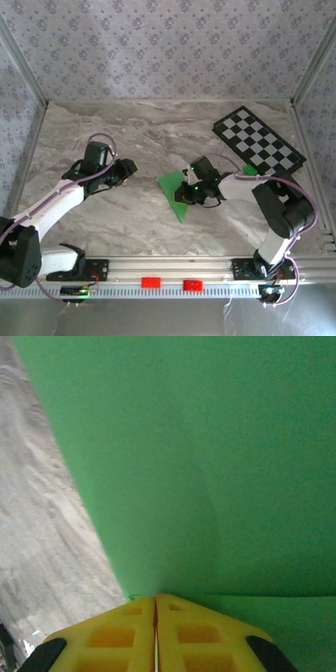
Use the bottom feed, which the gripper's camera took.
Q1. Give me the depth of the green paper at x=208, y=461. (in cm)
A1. 7.6

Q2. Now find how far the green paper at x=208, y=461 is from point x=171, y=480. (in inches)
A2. 0.6

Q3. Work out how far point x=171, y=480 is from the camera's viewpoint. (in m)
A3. 0.086

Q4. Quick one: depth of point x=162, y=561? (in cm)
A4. 9.8

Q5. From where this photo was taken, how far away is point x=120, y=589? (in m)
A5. 0.129

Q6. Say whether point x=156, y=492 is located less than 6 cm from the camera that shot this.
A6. No.

